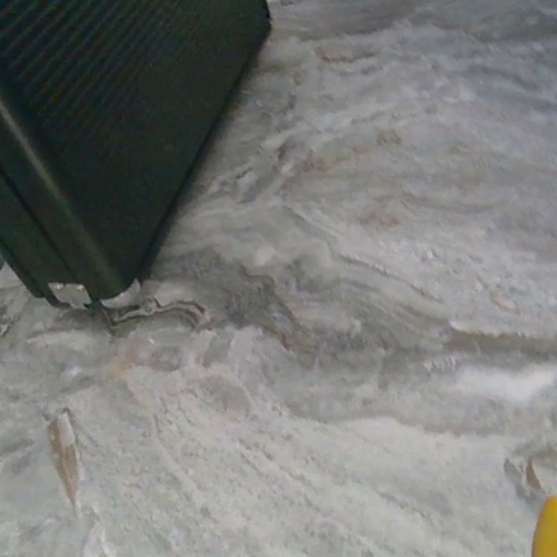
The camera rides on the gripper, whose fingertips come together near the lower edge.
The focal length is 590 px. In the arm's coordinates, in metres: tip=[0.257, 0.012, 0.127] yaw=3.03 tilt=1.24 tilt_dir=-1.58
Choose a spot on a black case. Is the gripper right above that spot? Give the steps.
Black case: at (71, 86)
Where the gripper would land: below the image
Error right in the image ≈ -0.074 m
Error up in the image ≈ 0.210 m
Image right, in the arm's axes = (cos(yaw), sin(yaw)) = (cos(3.03), sin(3.03)) = (-0.994, 0.111)
Image up, in the arm's axes = (-sin(yaw), cos(yaw)) = (-0.111, -0.994)
Move = error right × image right + error up × image up = -0.074 × (-0.994, 0.111) + 0.210 × (-0.111, -0.994) = (0.050, -0.217) m
Target = tip + move = (0.257, 0.012) + (0.050, -0.217) = (0.307, -0.205) m
Length of the move = √(0.050² + (-0.217)²) = 0.223 m
Lined up (within 0.02 m)? 0.223 ≥ 0.02, so no
